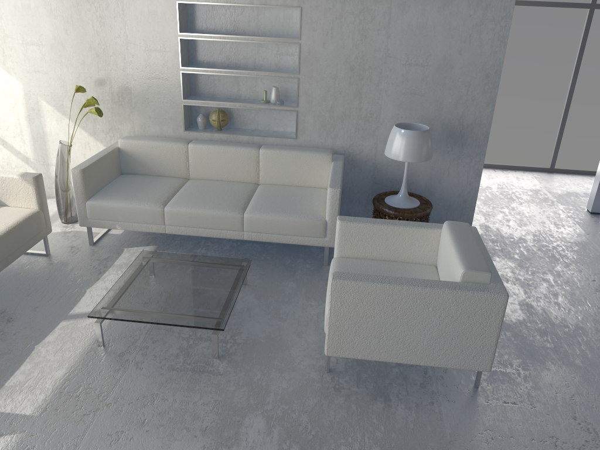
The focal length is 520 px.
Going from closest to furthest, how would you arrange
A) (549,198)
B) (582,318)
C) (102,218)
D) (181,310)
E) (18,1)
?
(181,310)
(582,318)
(102,218)
(18,1)
(549,198)

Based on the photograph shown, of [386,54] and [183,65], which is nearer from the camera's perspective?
[386,54]

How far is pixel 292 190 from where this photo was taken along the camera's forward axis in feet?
13.1

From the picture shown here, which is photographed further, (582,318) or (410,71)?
(410,71)

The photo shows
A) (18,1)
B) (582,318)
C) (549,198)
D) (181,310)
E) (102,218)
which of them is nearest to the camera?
(181,310)

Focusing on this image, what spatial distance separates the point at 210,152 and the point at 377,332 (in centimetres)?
221

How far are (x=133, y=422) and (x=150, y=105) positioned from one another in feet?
8.79

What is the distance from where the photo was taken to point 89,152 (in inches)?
175

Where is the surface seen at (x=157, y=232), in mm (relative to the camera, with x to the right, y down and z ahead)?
(-1123, 62, 4090)

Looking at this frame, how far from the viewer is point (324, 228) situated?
3.57m

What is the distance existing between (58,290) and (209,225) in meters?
1.05

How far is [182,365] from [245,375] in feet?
1.09

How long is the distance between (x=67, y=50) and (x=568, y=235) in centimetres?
434

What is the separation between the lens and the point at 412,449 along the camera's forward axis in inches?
88.6

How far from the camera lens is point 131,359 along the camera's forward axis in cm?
271

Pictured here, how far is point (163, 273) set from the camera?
3149 millimetres

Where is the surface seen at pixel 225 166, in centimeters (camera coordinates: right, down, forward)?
(-58, -46, 410)

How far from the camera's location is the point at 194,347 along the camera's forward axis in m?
2.82

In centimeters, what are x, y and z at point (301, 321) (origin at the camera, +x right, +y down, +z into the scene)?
(1, 57, 308)

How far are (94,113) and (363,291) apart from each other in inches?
101

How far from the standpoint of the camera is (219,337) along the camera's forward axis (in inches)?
115

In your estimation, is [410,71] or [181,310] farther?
[410,71]

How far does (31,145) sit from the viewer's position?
4.47 meters
